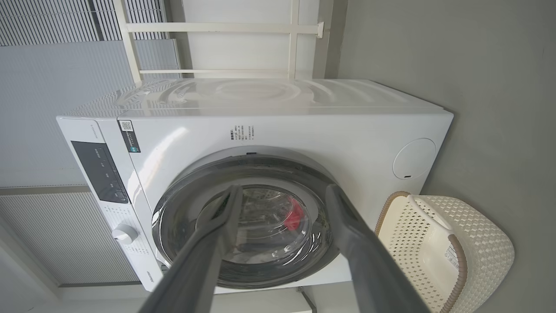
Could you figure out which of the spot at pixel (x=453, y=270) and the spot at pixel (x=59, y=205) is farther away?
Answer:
the spot at pixel (x=59, y=205)
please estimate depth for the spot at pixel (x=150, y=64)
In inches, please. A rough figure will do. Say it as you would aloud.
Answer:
thirty-six inches
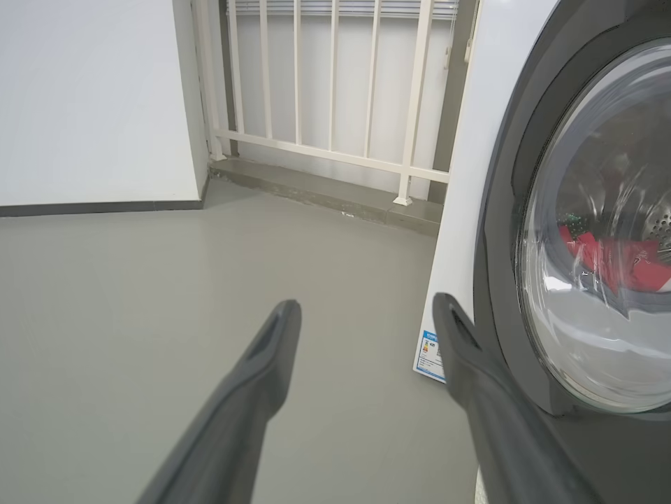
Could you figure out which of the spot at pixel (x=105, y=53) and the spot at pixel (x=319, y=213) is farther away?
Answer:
the spot at pixel (x=319, y=213)
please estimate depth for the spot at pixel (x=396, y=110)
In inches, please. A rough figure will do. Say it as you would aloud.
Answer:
forty-five inches
